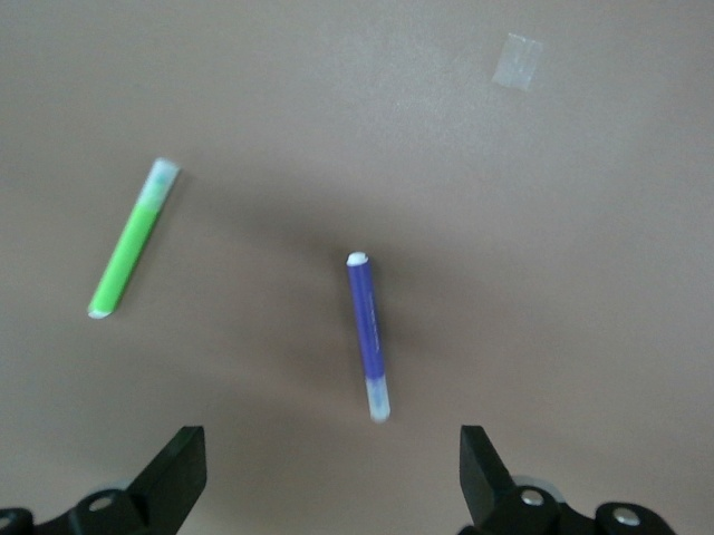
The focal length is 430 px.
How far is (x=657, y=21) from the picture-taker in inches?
10.43

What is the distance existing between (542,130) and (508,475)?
0.24 m

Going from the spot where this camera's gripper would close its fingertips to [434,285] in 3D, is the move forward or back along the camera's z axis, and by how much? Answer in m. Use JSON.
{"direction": "forward", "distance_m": 0.153}

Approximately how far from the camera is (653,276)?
30.7 cm

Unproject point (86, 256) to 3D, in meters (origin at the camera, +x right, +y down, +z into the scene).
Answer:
(-0.207, -0.012, 0.325)

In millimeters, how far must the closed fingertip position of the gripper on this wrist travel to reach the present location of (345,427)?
199

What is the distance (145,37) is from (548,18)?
25.9 centimetres

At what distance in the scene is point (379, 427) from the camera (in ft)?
1.15

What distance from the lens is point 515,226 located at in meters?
0.30

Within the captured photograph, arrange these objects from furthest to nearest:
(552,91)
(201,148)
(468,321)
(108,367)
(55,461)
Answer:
(55,461) → (108,367) → (468,321) → (201,148) → (552,91)

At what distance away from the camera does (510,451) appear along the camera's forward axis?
351 mm

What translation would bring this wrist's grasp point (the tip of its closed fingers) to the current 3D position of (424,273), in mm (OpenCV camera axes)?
(57, -61, 151)

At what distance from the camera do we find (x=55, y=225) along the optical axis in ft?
1.05

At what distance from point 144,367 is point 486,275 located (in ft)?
0.91

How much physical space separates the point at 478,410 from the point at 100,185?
1.087ft

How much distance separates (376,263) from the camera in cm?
31.5

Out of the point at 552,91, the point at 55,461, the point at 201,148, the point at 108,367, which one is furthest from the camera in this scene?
the point at 55,461

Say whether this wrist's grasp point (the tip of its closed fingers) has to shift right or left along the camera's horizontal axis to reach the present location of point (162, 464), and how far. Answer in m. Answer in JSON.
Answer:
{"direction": "left", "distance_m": 0.046}

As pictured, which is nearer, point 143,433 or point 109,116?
point 109,116

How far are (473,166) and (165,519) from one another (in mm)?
260

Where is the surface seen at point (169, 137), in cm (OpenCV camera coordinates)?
(-13.3, -9.4, 29.9)

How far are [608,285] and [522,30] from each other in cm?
18.4

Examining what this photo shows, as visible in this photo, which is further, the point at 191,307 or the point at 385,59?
the point at 191,307

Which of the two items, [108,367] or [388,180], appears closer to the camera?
[388,180]

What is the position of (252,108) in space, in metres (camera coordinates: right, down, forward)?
(-0.073, -0.111, 0.291)

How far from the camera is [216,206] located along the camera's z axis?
0.31 metres

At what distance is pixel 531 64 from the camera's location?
10.82 inches
